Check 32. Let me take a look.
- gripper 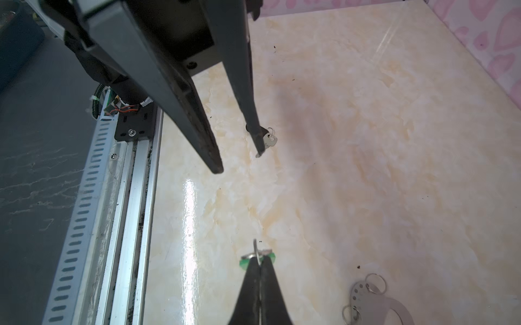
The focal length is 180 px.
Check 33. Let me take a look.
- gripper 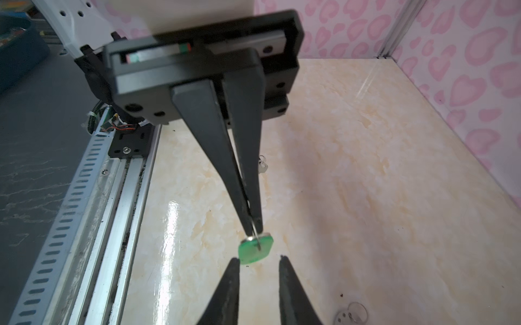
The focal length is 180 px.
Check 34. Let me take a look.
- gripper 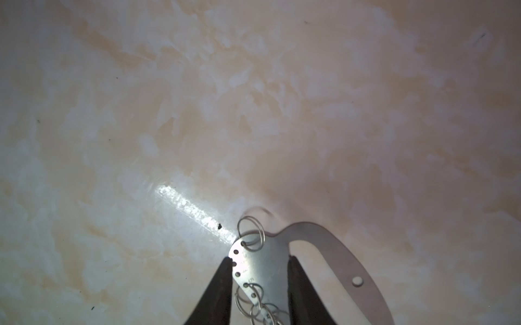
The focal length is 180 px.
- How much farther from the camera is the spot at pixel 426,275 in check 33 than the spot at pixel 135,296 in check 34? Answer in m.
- 0.130m.
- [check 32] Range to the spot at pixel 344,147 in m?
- 0.334m.
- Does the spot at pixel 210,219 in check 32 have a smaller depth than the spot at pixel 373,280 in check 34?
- No.
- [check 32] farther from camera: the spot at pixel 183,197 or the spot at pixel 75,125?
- The spot at pixel 75,125.
